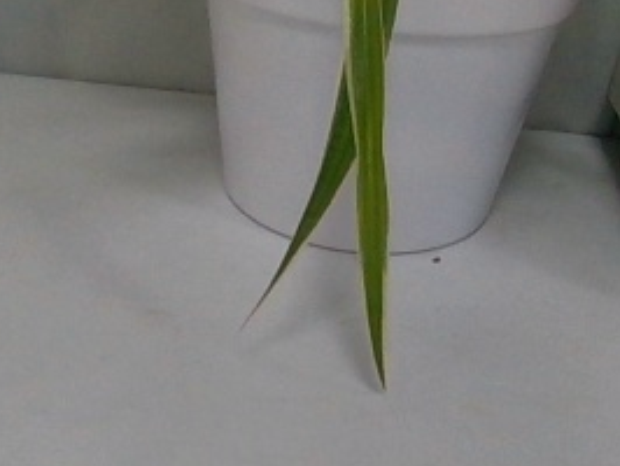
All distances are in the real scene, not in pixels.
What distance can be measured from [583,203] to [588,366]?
0.160 metres

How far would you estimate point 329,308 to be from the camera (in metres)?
0.399

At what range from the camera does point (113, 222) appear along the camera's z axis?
0.451 meters

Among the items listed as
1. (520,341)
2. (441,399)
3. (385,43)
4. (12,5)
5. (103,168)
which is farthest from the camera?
(12,5)

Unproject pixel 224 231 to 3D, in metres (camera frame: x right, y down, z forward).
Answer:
(-0.041, 0.000, 0.452)

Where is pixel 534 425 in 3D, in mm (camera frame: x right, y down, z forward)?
(82, 71, 341)

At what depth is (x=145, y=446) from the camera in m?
0.309

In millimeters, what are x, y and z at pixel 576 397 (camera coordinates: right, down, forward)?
(103, 64, 360)

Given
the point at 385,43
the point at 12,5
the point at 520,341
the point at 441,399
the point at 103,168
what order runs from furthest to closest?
the point at 12,5 > the point at 103,168 > the point at 520,341 > the point at 441,399 > the point at 385,43

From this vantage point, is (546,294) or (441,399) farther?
(546,294)

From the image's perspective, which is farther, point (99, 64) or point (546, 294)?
point (99, 64)

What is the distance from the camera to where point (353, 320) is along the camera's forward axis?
0.392 metres

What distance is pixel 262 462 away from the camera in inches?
12.11

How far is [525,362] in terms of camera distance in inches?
14.86

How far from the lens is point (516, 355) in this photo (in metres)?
0.380

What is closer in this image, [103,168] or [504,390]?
[504,390]

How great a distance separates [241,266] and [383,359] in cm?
11.0

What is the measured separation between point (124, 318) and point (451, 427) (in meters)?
0.138

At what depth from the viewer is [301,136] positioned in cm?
41.1

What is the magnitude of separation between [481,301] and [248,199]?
12.4cm

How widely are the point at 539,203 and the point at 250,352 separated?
0.720 feet

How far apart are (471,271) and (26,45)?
1.097 feet

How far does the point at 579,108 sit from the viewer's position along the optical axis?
22.83 inches
